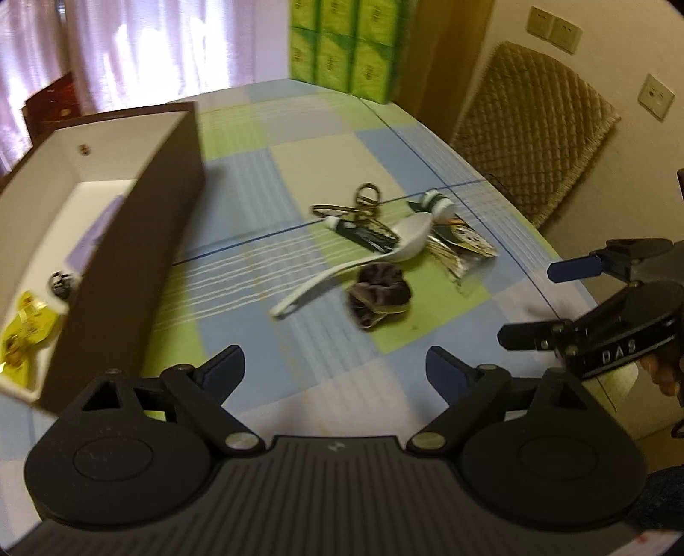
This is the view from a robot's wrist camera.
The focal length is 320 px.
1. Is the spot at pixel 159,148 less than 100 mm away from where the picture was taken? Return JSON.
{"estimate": false}
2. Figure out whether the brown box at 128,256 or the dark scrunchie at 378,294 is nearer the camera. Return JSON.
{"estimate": "brown box"}
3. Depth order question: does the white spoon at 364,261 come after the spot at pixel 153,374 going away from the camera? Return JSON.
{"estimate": true}
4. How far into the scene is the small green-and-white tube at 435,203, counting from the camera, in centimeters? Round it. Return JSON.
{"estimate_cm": 34}
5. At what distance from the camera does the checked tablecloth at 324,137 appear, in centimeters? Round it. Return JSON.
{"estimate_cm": 48}
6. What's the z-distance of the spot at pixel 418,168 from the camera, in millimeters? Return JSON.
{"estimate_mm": 455}
